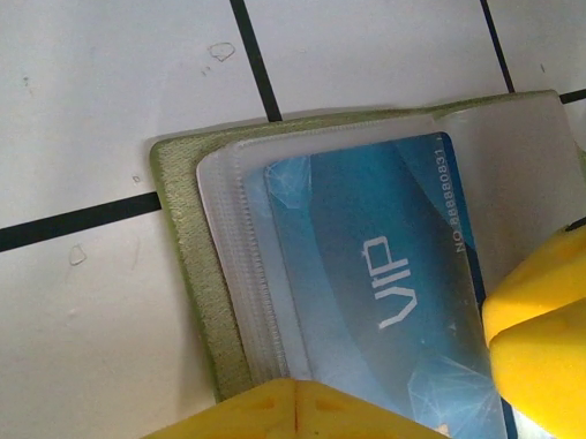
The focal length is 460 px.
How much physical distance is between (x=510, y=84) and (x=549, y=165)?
0.106 ft

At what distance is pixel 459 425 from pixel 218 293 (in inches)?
2.70

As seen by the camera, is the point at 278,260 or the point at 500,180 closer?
the point at 278,260

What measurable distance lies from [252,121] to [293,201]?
0.077 ft

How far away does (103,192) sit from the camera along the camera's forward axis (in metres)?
0.088

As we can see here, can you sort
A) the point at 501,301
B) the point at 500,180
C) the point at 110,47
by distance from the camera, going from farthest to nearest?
1. the point at 500,180
2. the point at 501,301
3. the point at 110,47

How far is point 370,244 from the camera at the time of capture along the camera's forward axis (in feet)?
0.345

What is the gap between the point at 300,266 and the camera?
0.097m

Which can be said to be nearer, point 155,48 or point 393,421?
point 393,421

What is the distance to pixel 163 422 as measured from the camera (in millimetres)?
86

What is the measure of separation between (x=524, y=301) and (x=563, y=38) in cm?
13.3

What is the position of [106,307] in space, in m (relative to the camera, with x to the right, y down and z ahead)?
(-0.035, 0.017, 0.084)

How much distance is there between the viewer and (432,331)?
0.362ft

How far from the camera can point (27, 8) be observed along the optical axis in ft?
0.283

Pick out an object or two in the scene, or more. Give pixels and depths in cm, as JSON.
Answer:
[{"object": "yellow-green card holder", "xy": [185, 248], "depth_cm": 9.3}]

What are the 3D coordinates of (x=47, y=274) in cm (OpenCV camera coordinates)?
(-4.4, 1.0, 8.0)

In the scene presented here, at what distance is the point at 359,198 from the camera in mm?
105

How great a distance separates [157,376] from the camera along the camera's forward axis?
0.087 meters
